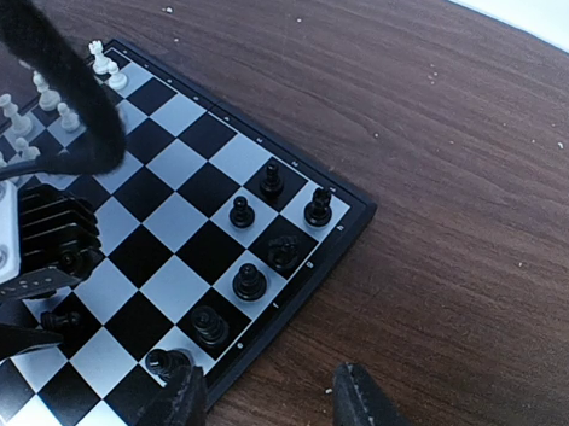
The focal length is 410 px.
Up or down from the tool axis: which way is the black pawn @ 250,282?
down
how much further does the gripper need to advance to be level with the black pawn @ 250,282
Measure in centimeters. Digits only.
11.3
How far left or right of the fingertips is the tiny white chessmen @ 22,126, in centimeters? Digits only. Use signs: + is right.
-19.9
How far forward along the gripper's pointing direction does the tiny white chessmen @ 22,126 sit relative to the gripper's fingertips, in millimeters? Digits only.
220
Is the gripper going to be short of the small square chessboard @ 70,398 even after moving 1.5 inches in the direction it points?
Yes.
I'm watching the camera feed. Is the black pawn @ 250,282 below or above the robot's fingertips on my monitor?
Above.
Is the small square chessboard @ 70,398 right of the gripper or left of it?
left
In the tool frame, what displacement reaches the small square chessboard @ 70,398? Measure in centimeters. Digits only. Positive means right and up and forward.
[-11.4, -11.5, 6.1]
